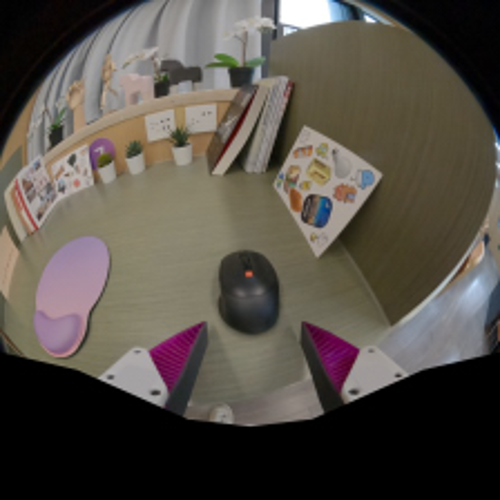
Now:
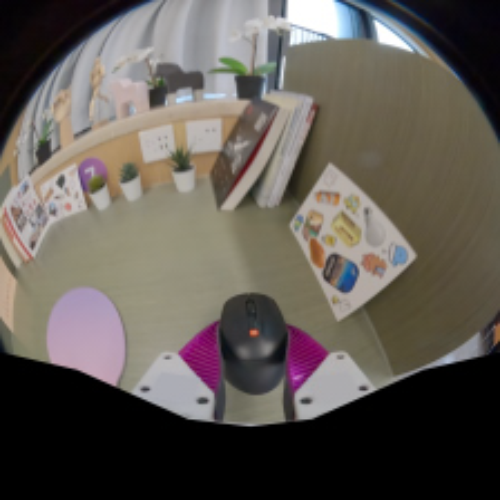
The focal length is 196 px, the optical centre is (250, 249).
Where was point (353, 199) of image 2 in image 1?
[323, 146]
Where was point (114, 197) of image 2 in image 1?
[120, 173]
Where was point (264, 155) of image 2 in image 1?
[249, 124]
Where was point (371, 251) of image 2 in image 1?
[341, 182]
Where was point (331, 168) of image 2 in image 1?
[305, 129]
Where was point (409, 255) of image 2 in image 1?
[375, 176]
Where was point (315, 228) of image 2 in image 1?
[294, 179]
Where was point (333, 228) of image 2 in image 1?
[308, 174]
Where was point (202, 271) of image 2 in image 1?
[189, 215]
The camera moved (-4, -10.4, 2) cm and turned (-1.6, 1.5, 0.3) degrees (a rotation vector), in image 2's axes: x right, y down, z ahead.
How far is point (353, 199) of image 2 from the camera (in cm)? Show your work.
Same point in image 1: (323, 146)
Lens distortion: too large to triangulate
Depth by eye: about 25.3 cm
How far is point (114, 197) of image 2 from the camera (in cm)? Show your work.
Same point in image 1: (120, 173)
Lens distortion: too large to triangulate
Depth by eye: about 45.2 cm
